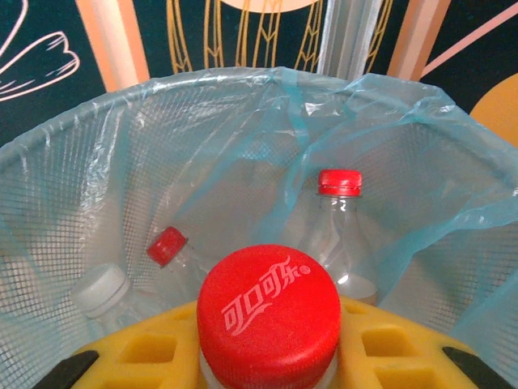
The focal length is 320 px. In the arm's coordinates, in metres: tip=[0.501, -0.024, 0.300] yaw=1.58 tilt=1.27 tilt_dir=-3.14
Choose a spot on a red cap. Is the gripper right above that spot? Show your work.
Red cap: pixel (338, 182)
Spot straight below the gripper: (265, 316)
Gap right in the picture ≈ 0.053 m
Gap up in the picture ≈ 0.121 m
Picture right, in the arm's axes = (cos(yaw), sin(yaw)) = (cos(1.58), sin(1.58)) = (-0.009, 1.000)
Picture up, in the arm's axes = (-sin(yaw), cos(yaw)) = (-1.000, -0.009)
Move = gap right × picture right + gap up × picture up = 0.053 × (-0.009, 1.000) + 0.121 × (-1.000, -0.009) = (-0.121, 0.052) m
Target = tip + move = (0.501, -0.024) + (-0.121, 0.052) = (0.380, 0.028) m
Length of the move = √((-0.121)² + 0.052²) = 0.132 m
Lined up (within 0.02 m)? 0.132 ≥ 0.02, so no
